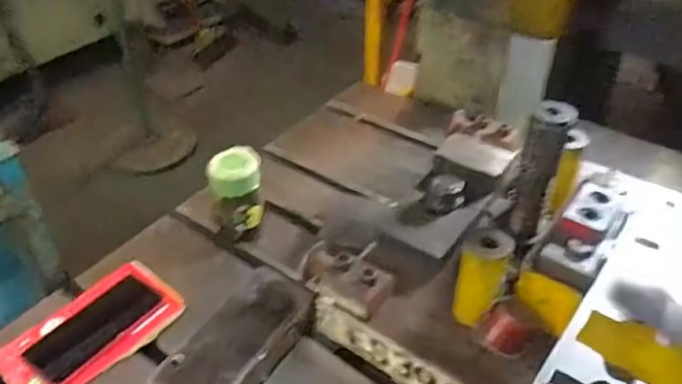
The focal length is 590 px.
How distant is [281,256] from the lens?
87.0 centimetres

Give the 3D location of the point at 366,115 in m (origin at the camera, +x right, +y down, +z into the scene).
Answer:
(0.048, -0.146, 1.121)

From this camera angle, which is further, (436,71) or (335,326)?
(436,71)

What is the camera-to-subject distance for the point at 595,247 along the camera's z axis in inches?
21.18

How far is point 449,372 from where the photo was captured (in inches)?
21.09

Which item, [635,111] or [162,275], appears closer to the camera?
[162,275]

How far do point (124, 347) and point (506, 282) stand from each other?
453 millimetres

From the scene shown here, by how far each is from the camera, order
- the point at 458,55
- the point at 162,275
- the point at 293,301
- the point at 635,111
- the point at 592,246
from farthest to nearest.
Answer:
the point at 635,111
the point at 458,55
the point at 162,275
the point at 293,301
the point at 592,246

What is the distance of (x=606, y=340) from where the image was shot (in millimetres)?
503

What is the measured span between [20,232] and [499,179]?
0.813m

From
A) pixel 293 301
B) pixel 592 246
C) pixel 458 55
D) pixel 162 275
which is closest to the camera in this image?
pixel 592 246

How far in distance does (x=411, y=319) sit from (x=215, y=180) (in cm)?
34.2

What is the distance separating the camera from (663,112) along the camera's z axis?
221.4 centimetres

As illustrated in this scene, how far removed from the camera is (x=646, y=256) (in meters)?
0.530

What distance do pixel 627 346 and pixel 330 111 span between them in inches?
28.93

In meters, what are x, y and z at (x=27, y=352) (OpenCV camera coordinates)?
(-0.376, 0.193, 0.706)

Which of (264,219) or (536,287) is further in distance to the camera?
(264,219)

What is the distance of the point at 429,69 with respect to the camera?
111.6cm

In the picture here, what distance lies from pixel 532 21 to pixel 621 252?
25.6 centimetres

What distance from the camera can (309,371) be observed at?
611mm

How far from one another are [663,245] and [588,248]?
6.8 centimetres

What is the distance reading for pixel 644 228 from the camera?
56.0 centimetres

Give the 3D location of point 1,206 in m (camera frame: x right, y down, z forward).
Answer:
(-0.548, 0.023, 0.943)
